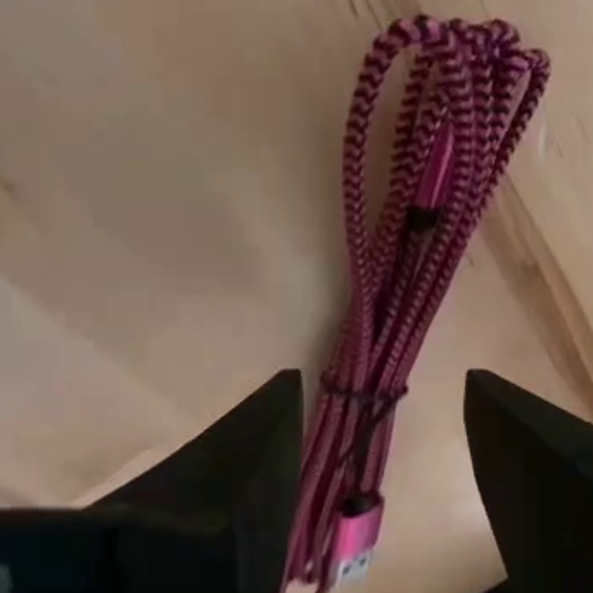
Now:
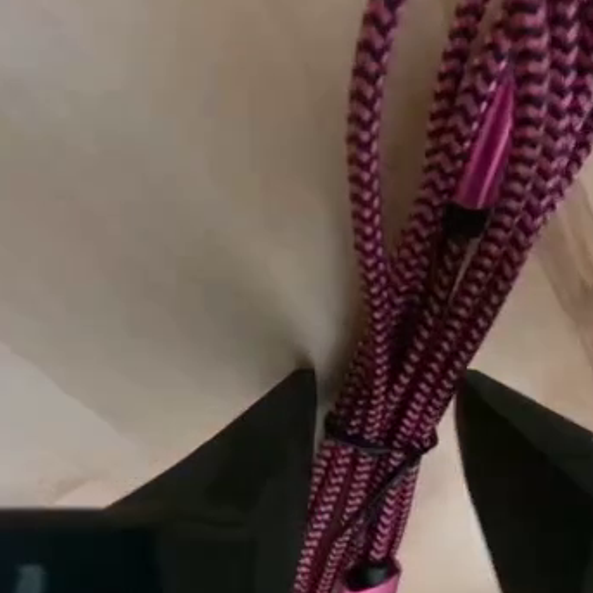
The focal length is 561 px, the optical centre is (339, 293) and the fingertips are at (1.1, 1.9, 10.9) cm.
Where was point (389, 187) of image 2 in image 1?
[374, 192]
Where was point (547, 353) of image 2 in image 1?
[501, 319]
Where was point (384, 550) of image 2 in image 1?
[370, 484]
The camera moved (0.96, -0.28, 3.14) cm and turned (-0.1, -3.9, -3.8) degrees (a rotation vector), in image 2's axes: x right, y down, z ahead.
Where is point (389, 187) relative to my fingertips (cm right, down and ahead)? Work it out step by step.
Match in image 1: (374, 192)
Lens distortion: small
With the camera's turn undone = (374, 192) rotated by (0.1, 3.9, 3.8) degrees = (419, 194)
Parallax in x = 419 - 389 = 30 px
Pixels from centre = 419 - 339 = 80 px
Depth = (focal length * move right - pixels from centre * move ahead) / parallax = (561 * 0.96 - 80 * 3.14) / 30 = (538.56 - 251.2) / 30 = 287.36 / 30 = 9.6 cm
Right of the camera = (x - centre x) * depth / focal length = (389 - 339) * 9.6 / 561 = 0.9 cm
Down from the camera = (y - centre y) * depth / focal length = (187 - 293) * 9.6 / 561 = -1.8 cm
Offset = (right, down, depth) - fingertips = (0.9, -1.8, 9.6) - (1.1, 1.9, 10.9) = (-0.2, -3.7, -1.3) cm
Would the fingertips close on that exact spot? no
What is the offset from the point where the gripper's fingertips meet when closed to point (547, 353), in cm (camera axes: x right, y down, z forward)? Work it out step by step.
Match in image 1: (501, 319)
Lens distortion: small
With the camera's turn undone = (501, 319) rotated by (0.1, 3.9, 3.8) degrees = (541, 331)
Parallax in y = 331 - 353 = -22 px
Pixels from centre = 331 - 293 = 38 px
Depth = (focal length * move down - pixels from centre * move ahead) / parallax = (561 * (-0.28) - 38 * 3.14) / (-22) = (-157.08 - 119.32) / (-22) = -276.4 / (-22) = 12.6 cm
Right of the camera = (x - centre x) * depth / focal length = (547 - 339) * 12.6 / 561 = 4.7 cm
Down from the camera = (y - centre y) * depth / focal length = (353 - 293) * 12.6 / 561 = 1.3 cm
Offset = (right, down, depth) - fingertips = (4.7, 1.3, 12.6) - (1.1, 1.9, 10.9) = (3.6, -0.6, 1.7) cm
Would the fingertips close on that exact spot? no
